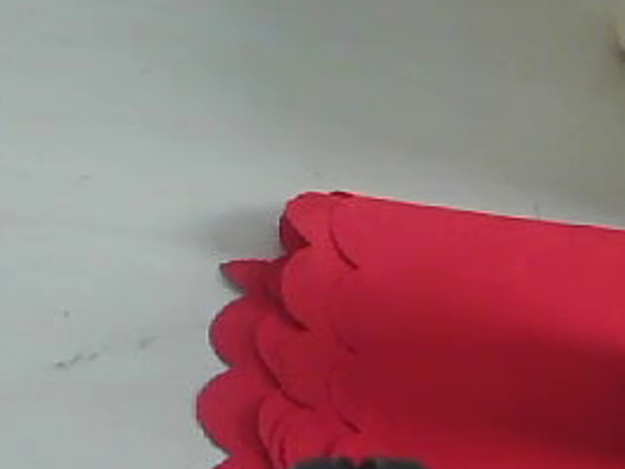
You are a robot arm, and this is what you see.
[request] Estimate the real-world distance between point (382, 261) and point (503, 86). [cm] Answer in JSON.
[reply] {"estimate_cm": 17.6}
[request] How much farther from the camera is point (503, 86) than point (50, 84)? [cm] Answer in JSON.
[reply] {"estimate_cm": 7.6}
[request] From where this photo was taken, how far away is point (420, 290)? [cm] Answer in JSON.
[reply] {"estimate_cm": 41.5}
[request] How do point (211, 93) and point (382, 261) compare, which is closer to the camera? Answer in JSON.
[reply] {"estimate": "point (382, 261)"}
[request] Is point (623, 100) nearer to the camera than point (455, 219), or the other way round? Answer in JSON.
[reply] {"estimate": "point (455, 219)"}
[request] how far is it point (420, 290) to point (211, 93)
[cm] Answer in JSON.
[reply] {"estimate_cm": 14.8}
